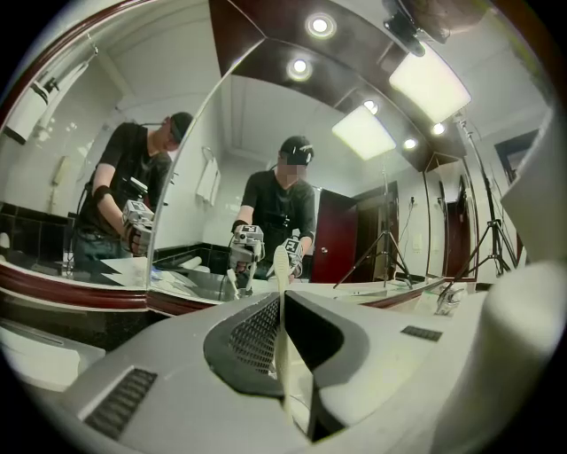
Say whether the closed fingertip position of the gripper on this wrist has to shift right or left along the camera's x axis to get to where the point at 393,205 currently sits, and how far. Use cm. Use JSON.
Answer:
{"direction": "right", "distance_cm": 136.7}

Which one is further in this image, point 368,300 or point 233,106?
point 233,106

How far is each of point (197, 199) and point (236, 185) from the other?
0.676 metres

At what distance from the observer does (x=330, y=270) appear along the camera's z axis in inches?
69.24

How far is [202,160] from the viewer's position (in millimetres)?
922

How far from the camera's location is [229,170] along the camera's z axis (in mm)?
1598

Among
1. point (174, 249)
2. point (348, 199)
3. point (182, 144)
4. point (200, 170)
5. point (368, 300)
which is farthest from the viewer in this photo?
point (348, 199)

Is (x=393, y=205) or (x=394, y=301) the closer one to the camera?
(x=394, y=301)

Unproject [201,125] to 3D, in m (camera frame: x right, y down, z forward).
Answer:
(-0.538, -0.679, 0.705)

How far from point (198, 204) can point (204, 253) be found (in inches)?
25.21

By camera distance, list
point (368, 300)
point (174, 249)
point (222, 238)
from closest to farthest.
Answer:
point (368, 300), point (174, 249), point (222, 238)

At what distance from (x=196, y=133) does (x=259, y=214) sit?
688 mm

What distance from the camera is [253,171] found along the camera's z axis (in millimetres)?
1719

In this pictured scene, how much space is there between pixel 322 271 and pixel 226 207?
1.528m

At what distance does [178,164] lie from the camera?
1.968 ft

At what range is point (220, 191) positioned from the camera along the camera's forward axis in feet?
5.062

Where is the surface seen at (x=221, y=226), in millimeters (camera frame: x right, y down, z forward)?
(-707, 20, 1533)

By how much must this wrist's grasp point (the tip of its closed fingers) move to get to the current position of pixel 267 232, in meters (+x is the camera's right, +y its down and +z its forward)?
(-0.090, -0.002, 0.760)

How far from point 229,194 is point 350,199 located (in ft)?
5.951

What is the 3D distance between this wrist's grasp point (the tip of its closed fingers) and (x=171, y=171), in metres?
0.258

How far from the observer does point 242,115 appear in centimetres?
108.2

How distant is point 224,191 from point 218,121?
806 millimetres

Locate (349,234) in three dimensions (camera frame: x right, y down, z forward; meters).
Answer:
(1.065, 0.149, 1.921)

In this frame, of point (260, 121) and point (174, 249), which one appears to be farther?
point (260, 121)

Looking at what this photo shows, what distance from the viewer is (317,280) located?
5.571 feet

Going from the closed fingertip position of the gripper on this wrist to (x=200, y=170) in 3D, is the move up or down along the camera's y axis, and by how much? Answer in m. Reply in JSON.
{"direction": "up", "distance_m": 0.496}

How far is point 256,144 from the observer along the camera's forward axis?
1.508 metres
